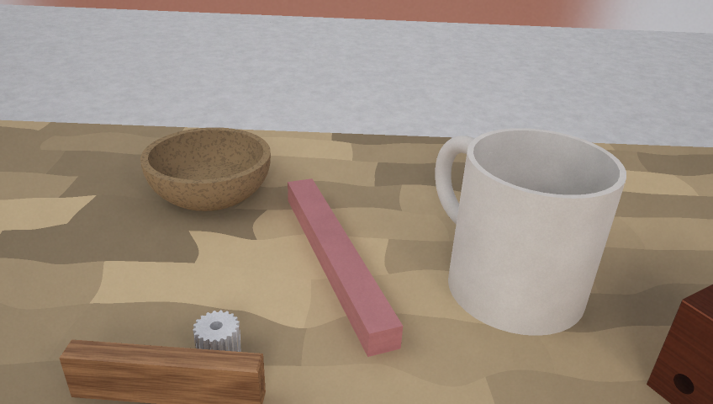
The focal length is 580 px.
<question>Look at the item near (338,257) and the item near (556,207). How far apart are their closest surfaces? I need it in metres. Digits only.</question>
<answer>0.043</answer>
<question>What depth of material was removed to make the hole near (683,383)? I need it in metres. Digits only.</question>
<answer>0.007</answer>
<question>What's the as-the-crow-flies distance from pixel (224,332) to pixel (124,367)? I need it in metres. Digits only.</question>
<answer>0.044</answer>
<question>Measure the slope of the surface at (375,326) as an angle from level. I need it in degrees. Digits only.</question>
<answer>0</answer>
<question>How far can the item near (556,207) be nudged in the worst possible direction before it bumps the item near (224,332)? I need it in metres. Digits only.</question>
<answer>0.116</answer>
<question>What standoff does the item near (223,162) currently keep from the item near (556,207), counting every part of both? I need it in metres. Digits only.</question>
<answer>0.112</answer>
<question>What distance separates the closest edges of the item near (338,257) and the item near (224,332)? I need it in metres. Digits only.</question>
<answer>0.056</answer>
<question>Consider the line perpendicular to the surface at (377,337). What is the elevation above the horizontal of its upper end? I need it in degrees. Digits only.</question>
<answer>0</answer>
